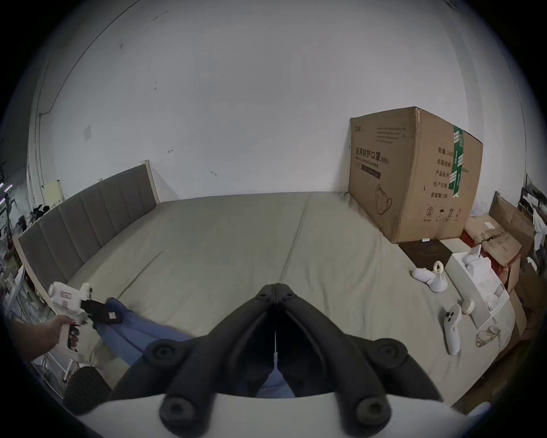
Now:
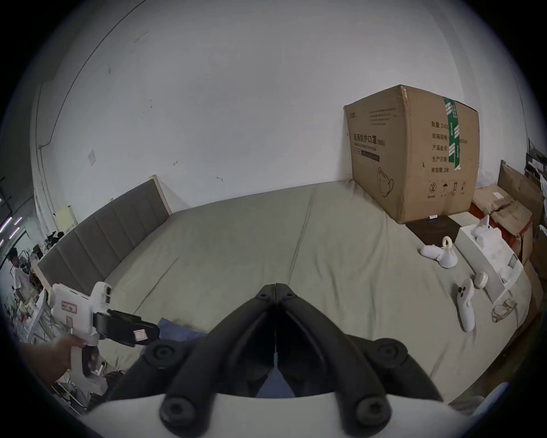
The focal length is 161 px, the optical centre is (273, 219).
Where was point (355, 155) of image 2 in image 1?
[354, 169]
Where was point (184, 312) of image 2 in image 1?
[164, 313]
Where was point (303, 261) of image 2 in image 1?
[294, 271]
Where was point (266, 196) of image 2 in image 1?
[259, 197]
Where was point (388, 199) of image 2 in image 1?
[383, 217]
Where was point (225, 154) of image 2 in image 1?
[223, 149]
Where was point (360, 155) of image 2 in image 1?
[360, 169]
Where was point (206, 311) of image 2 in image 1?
[187, 315]
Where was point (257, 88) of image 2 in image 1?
[267, 87]
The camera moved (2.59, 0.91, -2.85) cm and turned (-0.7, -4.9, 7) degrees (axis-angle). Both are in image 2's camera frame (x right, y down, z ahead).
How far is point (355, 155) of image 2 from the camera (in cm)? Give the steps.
In image 1: (354, 169)
Lens distortion: too large to triangulate
Estimated depth ≈ 87.5 cm
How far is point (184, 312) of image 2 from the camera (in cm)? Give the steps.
In image 1: (164, 313)
Lens distortion: too large to triangulate
Estimated depth ≈ 36.6 cm
